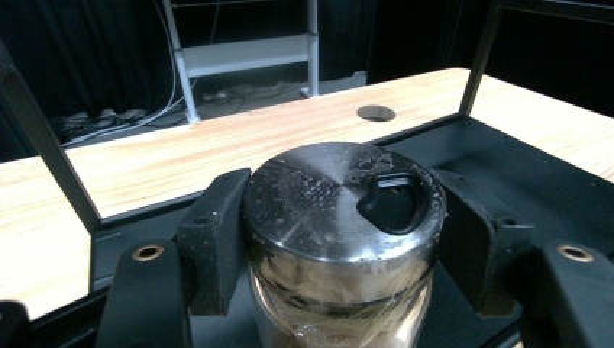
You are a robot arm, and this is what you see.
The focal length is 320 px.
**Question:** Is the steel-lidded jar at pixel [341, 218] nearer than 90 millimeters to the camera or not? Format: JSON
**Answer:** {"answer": true}

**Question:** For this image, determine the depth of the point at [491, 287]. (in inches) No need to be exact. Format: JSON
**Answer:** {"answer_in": 3}

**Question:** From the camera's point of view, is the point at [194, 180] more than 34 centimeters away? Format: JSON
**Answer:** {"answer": false}

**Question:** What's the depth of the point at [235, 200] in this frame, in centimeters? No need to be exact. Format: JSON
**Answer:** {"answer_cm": 8}

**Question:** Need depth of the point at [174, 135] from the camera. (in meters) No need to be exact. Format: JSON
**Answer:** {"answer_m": 0.34}

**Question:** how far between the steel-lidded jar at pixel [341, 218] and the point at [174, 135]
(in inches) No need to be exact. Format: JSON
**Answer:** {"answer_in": 12}

